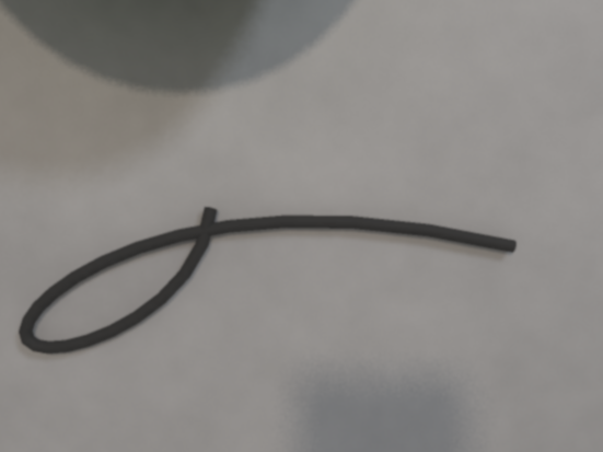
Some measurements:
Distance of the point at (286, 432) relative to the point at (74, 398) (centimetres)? 11.0
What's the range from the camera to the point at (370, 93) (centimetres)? 25.2
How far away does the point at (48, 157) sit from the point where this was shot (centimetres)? 25.8
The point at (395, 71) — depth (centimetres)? 25.0
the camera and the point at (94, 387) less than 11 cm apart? no
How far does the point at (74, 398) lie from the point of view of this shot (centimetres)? 27.9
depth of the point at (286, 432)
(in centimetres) 28.1
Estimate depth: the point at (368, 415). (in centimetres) 27.9
